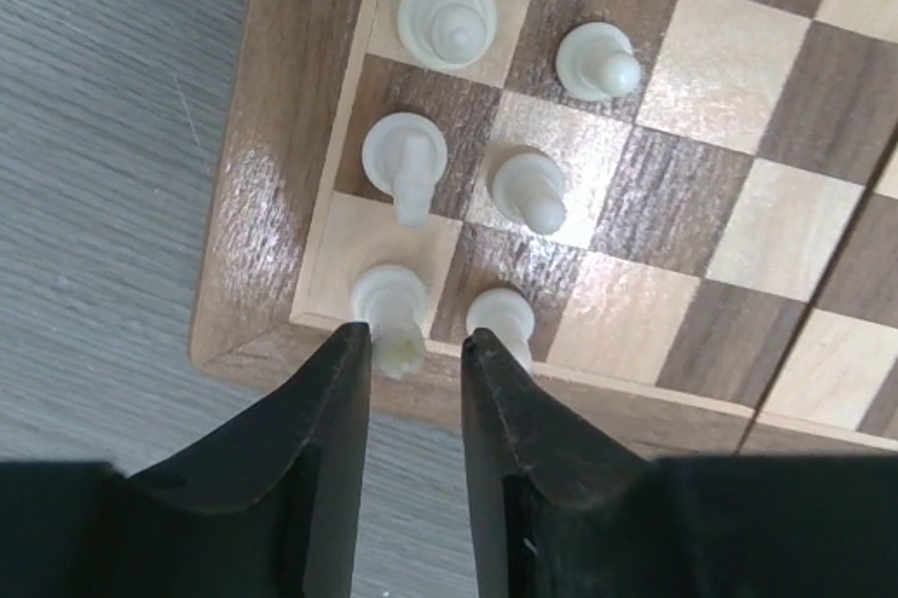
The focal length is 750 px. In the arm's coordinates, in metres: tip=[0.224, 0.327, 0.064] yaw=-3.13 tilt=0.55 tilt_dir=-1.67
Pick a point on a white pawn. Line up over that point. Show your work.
White pawn: at (406, 155)
Going straight down, the gripper lands at: (408, 318)
Gap right in the picture ~ -0.001 m
Gap up in the picture ~ 0.035 m
Picture right, in the arm's axes = (cos(yaw), sin(yaw)) = (cos(-3.13), sin(-3.13)) = (-1.000, -0.012)
Picture up, in the arm's axes = (-sin(yaw), cos(yaw)) = (0.012, -1.000)
Move = gap right * picture right + gap up * picture up = -0.001 * (-1.000, -0.012) + 0.035 * (0.012, -1.000) = (0.001, -0.035) m
New position = tip + move = (0.224, 0.327) + (0.001, -0.035) = (0.225, 0.292) m
Length of the move = sqrt(0.001**2 + (-0.035)**2) = 0.035 m
Already lined up (within 0.02 m)? 0.035 >= 0.02, so no
